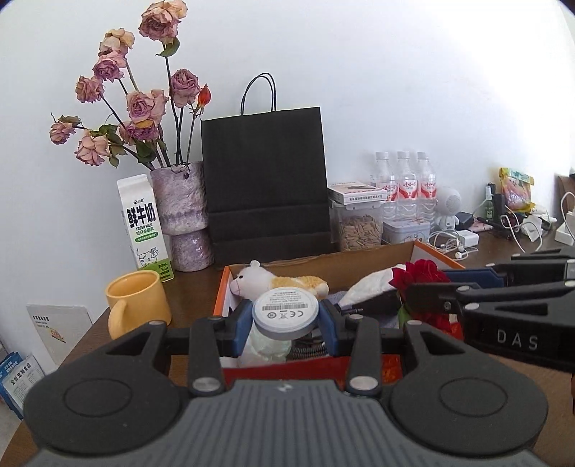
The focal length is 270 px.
depth reading for the spot at (x=229, y=226): 55.8 centimeters
sensor-to-spot at (x=133, y=314) distance: 32.7 centimeters
depth difference (the spot at (x=263, y=267) farther than the spot at (x=448, y=441)): 37.8 centimeters
camera depth of the spot at (x=114, y=64): 31.3 centimeters
the spot at (x=290, y=365) z distance from camera: 20.0 centimeters
3D distance between the spot at (x=448, y=441) and the spot at (x=133, y=314): 38.9 centimeters
